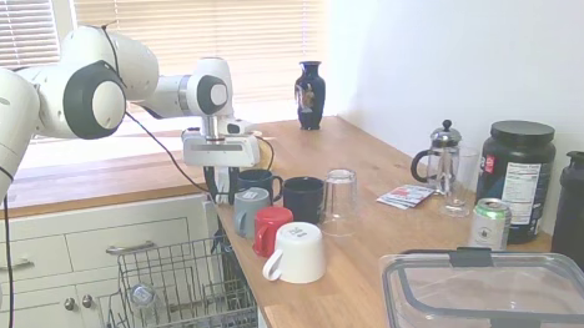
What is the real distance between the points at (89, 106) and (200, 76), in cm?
41.5
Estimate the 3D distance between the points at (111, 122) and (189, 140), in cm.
50.8
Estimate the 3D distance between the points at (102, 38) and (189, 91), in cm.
29.8
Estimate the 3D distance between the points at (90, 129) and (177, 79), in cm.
42.0
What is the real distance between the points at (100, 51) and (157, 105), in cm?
32.9
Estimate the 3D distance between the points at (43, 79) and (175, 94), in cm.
39.2
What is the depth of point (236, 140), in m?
1.145
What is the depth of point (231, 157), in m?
1.170
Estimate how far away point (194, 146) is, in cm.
121.3
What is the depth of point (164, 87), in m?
1.071
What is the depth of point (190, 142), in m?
1.212
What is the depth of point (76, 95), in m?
0.668
